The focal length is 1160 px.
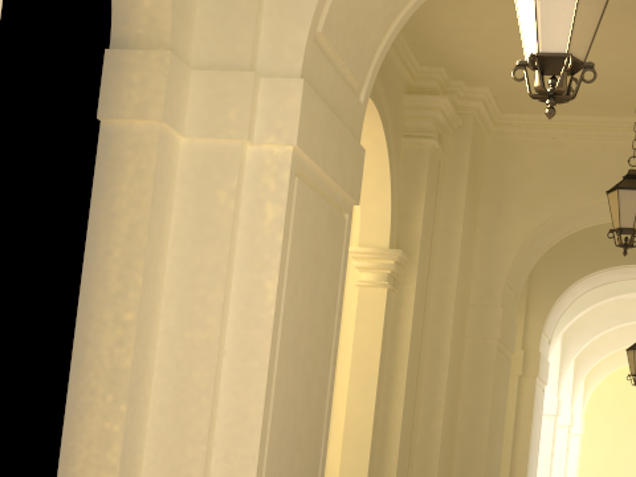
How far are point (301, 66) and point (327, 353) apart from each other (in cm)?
203

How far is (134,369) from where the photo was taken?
7.03 metres

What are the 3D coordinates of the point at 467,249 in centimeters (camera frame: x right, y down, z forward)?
(194, 14, 1516)

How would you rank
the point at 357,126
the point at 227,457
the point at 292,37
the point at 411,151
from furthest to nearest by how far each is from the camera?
the point at 411,151 → the point at 357,126 → the point at 292,37 → the point at 227,457

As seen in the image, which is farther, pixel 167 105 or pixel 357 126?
pixel 357 126

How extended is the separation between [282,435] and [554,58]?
3.24 metres

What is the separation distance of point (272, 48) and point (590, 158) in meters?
8.80

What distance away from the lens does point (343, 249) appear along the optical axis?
858 centimetres

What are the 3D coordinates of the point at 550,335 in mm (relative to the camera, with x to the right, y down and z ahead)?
(4183, 1731, 20651)

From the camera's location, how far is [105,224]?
7248 millimetres

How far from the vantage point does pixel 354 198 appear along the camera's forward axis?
8624 millimetres

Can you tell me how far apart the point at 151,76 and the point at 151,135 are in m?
0.35

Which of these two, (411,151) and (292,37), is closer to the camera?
(292,37)

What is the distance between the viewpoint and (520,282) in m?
16.5

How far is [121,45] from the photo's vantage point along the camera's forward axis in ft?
24.5

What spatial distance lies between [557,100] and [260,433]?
287cm

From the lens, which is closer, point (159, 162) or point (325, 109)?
point (159, 162)

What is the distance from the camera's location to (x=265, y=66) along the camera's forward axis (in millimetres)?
7611

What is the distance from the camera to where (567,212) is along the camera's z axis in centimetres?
1568

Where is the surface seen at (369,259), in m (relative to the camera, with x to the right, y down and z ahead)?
(0.60, 0.25, 13.78)

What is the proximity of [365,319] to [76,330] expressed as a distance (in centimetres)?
688

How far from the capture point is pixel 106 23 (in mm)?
7460

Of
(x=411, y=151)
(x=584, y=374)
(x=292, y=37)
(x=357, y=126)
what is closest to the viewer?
(x=292, y=37)
